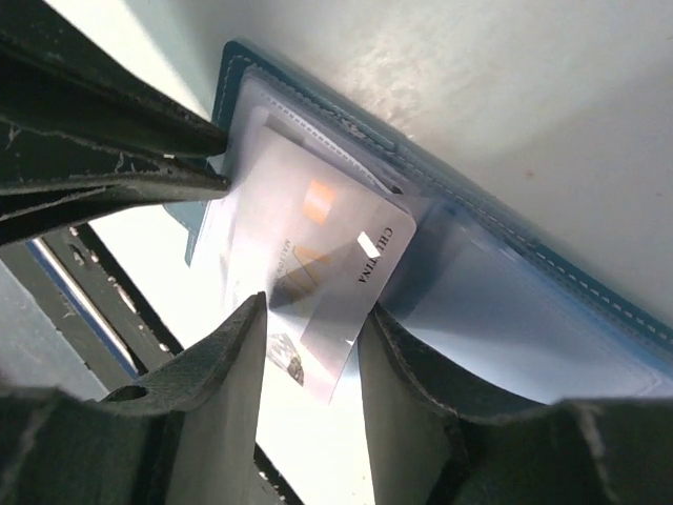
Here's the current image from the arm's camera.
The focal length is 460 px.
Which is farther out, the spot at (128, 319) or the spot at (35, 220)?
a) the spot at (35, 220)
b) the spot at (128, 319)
b
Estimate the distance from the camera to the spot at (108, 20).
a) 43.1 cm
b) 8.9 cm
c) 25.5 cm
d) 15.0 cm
d
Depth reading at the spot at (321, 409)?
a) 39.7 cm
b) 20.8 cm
b
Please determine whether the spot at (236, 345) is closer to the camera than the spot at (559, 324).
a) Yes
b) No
a
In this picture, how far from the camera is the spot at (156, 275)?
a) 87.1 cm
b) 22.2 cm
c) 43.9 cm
b
